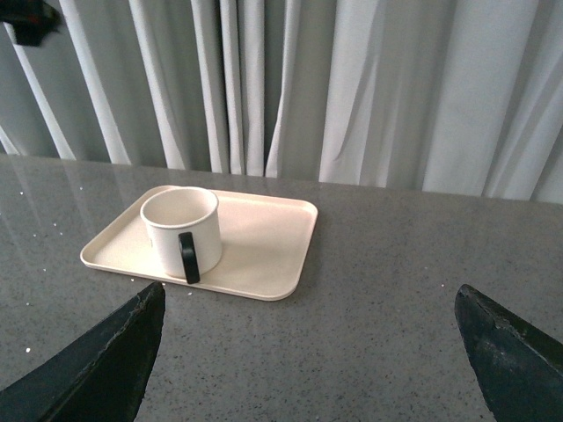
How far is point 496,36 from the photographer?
471 millimetres

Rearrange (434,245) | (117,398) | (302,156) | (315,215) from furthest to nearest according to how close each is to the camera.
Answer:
(302,156)
(315,215)
(434,245)
(117,398)

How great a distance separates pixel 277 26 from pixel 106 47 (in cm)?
33.5

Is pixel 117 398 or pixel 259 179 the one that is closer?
pixel 117 398

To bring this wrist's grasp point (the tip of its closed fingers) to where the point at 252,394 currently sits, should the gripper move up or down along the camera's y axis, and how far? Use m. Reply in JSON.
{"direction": "down", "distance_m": 0.143}

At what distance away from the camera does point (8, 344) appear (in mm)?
373

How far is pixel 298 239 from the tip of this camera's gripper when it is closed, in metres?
0.426

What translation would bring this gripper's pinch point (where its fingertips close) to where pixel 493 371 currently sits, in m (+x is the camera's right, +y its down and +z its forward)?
(0.043, 0.015, -0.017)

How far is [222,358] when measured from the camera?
355 millimetres

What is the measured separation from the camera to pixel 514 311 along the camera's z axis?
400mm

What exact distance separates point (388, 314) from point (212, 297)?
8.22 inches

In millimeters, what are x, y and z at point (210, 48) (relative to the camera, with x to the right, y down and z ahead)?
(-120, -281, 587)

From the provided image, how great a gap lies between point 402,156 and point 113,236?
50.4cm

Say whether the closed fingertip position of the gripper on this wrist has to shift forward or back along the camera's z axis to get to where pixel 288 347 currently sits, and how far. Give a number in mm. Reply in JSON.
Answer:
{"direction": "forward", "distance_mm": 265}

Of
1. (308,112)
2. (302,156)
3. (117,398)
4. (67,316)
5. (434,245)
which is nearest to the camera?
(117,398)

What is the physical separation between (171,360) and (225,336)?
6.0cm

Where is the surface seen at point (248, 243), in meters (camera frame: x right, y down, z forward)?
(-0.049, 0.041, 0.518)

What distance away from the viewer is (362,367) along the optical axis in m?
0.343

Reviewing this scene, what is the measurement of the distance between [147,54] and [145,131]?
179 millimetres

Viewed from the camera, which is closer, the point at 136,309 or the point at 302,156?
the point at 136,309

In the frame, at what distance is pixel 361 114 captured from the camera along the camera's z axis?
1.861 ft

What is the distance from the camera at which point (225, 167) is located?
0.724 meters

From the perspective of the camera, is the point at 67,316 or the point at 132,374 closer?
the point at 132,374

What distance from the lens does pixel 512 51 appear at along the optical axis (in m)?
0.473

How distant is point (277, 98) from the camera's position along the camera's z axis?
2.017ft

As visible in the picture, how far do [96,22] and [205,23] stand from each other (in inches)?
8.51

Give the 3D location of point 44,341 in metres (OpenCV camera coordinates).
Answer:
(-0.257, 0.137, 0.375)
